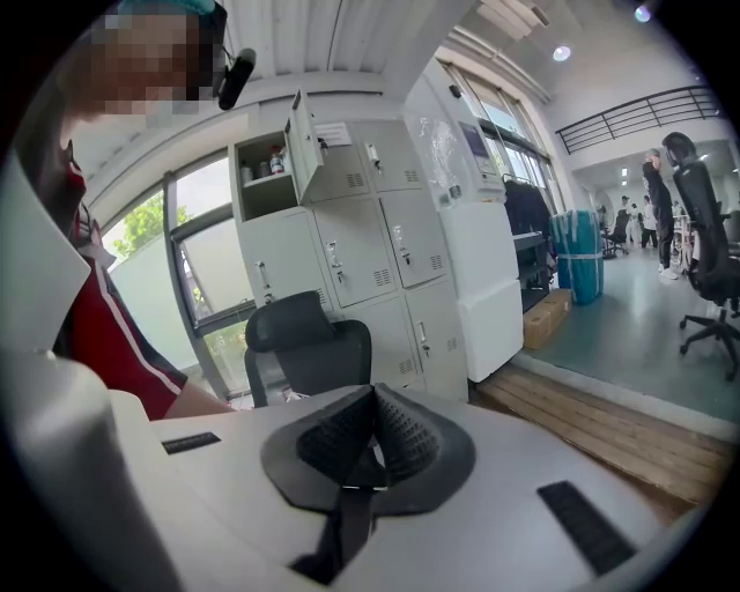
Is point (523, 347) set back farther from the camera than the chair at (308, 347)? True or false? true
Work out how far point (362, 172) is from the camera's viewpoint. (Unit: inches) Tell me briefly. From the viewpoint of this photo, point (362, 172) is 27.3 in away.
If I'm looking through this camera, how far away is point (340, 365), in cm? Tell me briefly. The range from the camera to point (340, 365) is 54.8 cm.
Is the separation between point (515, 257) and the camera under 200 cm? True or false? true
